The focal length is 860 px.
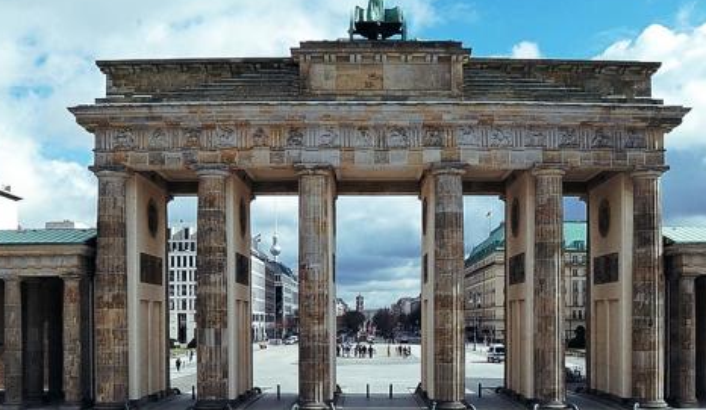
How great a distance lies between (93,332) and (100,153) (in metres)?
9.46

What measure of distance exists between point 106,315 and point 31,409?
612 cm

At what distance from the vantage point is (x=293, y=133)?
41.7 m

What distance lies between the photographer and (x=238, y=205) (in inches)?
1825

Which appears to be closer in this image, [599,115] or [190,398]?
[599,115]

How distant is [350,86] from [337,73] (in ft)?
3.06

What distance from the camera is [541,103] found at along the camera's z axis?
135 ft

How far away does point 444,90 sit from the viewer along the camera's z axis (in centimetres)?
4178

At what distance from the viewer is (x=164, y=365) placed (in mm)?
48221

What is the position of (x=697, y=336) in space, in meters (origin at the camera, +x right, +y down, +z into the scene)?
(19.47, 7.42, 47.34)

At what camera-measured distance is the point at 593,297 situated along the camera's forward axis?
4707 cm

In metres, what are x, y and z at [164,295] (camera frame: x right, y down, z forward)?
(-10.66, 5.16, 48.81)

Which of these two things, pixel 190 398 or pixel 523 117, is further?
pixel 190 398

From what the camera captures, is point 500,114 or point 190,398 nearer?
point 500,114

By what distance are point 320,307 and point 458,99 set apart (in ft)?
39.7

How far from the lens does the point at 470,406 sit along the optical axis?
4071 centimetres

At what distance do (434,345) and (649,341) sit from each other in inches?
411

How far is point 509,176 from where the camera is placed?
46.1m

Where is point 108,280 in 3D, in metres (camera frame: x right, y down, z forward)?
(-11.86, 3.70, 42.03)

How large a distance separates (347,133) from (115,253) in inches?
501

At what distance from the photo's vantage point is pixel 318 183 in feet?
137
